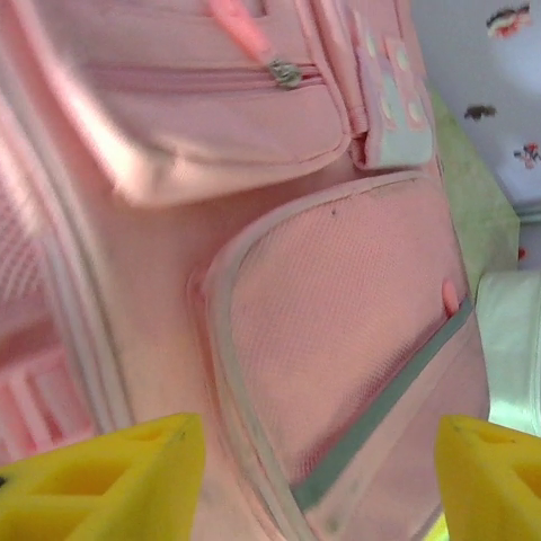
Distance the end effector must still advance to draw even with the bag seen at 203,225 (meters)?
Roughly 0.073 m.
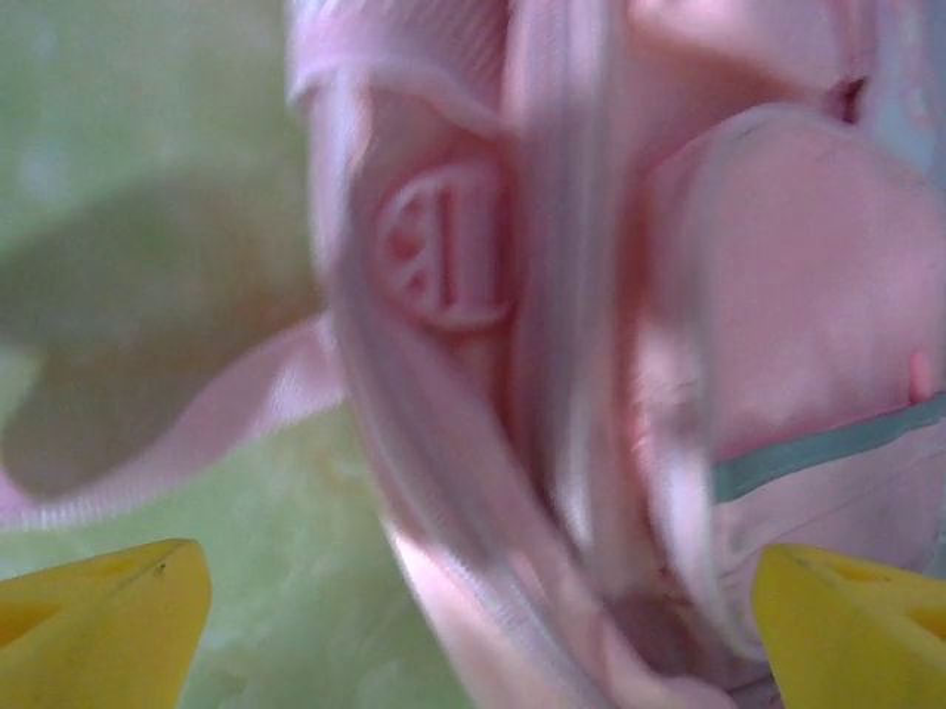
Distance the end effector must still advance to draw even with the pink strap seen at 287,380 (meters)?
Roughly 0.056 m.
